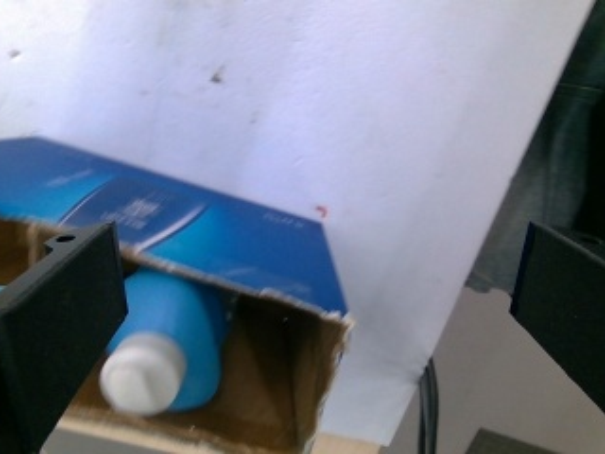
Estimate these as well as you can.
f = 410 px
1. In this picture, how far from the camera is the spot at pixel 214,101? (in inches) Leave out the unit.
12.5
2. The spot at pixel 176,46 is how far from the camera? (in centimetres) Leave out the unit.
30.5
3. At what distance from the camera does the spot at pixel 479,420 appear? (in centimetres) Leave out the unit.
126.8
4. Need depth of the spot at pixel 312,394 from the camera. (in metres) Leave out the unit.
0.229
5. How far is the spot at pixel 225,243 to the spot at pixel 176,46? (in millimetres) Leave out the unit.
171
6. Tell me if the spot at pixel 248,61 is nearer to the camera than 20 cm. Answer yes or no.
no
